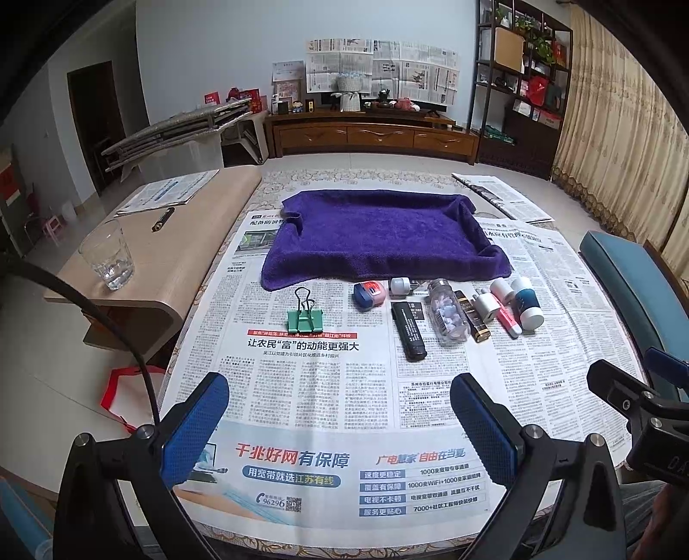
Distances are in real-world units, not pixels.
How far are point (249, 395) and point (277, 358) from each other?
54mm

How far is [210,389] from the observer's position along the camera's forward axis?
0.300 ft

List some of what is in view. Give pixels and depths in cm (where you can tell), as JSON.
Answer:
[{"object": "drinking glass", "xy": [107, 254]}, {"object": "purple towel tray", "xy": [379, 233], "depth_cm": 44.6}, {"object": "pen", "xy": [162, 219], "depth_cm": 42.6}]

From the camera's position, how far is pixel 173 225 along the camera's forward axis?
16.65 inches

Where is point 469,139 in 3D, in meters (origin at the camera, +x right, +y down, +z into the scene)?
(1.136, -1.407, 1.820)

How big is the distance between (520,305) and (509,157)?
2.58 m

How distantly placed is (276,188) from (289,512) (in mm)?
636

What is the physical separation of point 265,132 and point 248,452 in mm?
2309

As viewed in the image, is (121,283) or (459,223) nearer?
(121,283)

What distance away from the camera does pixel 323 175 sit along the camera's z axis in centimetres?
65.0

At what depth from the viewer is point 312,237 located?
1.449 feet

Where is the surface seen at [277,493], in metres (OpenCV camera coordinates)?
(-0.058, 0.179, 0.193)

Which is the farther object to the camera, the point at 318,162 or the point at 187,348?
the point at 318,162

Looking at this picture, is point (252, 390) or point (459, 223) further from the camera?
point (459, 223)

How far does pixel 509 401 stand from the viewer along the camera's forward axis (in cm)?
24.3

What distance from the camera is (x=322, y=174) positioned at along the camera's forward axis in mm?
654

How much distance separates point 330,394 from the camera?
263 millimetres

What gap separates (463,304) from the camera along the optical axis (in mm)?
329
